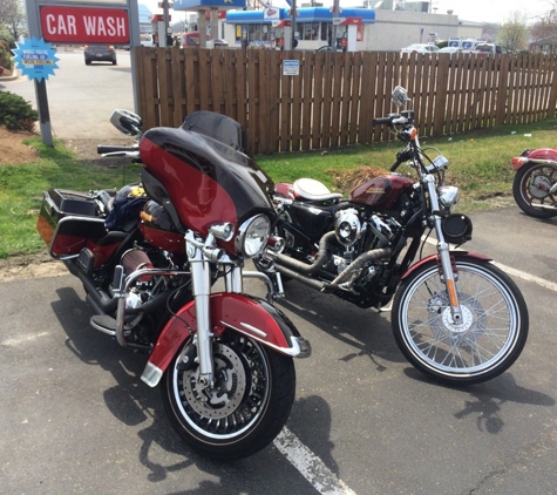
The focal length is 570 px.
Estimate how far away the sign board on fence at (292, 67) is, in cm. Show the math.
Endpoints: (282, 67), (299, 67)
Actual size ≈ 28.6 cm
Size in the image = 299 - 282 = 17 px
Distance from the camera = focal length * actual size / size in the image = 570 * 28.6 / 17 = 958.9 cm
